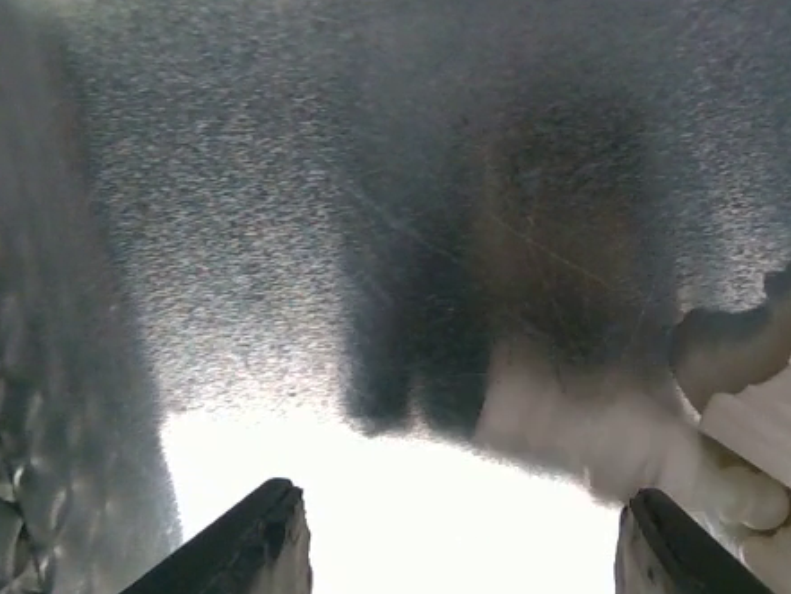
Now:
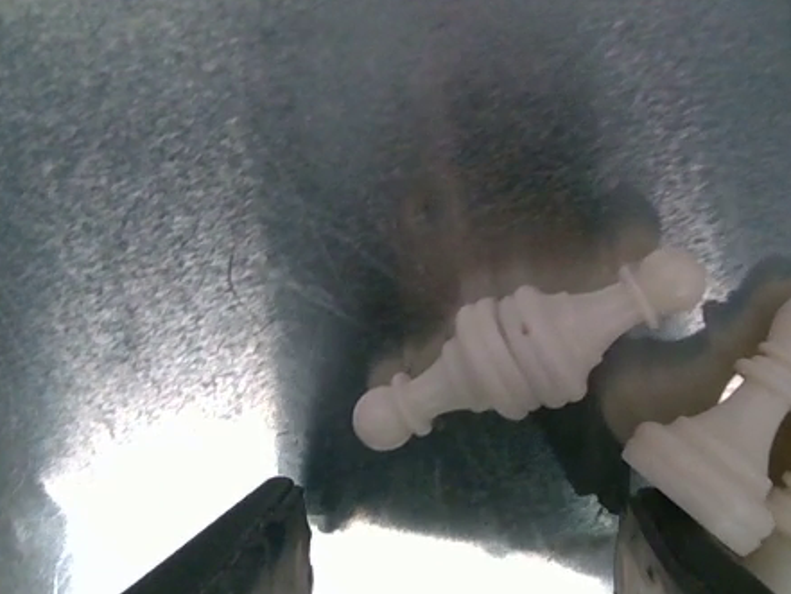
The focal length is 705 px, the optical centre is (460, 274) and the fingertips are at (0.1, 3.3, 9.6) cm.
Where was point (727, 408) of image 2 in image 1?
out of view
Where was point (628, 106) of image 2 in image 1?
[728, 73]
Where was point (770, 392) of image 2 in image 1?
out of view
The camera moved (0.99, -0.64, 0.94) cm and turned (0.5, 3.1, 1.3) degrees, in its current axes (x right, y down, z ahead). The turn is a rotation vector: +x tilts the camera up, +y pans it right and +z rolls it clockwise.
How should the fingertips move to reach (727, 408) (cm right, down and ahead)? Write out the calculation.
Match in image 1: out of view, so can't triangulate
Depth by eye: about 8.8 cm
Right of the camera = (x - centre x) * depth / focal length = (727 - 460) * 8.8 / 705 = 3.3 cm
Down from the camera = (y - centre y) * depth / focal length = (408 - 274) * 8.8 / 705 = 1.7 cm
Offset = (right, down, depth) - fingertips = (3.3, 1.7, 8.8) - (0.1, 3.3, 9.6) = (3.2, -1.6, -0.8) cm
If I closed now, would that point be between the fingertips? maybe
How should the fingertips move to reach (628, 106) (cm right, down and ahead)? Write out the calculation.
Match in image 1: (728, 73)
Lens distortion: small
Without the rotation = (728, 73) rotated by (-0.5, -3.1, -1.3) degrees = (680, 78)
Disparity in x = 680 - 628 = 52 px
Pixels from centre = 680 - 460 = 220 px
Depth = (focal length * move right - pixels from centre * move ahead) / disparity = (705 * 0.99 - 220 * 0.94) / 52 = (697.95 - 206.8) / 52 = 491.15 / 52 = 9.4 cm
Right of the camera = (x - centre x) * depth / focal length = (628 - 460) * 9.4 / 705 = 2.2 cm
Down from the camera = (y - centre y) * depth / focal length = (106 - 274) * 9.4 / 705 = -2.2 cm
Offset = (right, down, depth) - fingertips = (2.2, -2.2, 9.4) - (0.1, 3.3, 9.6) = (2.1, -5.5, -0.2) cm
If I closed now, would that point be between the fingertips? no
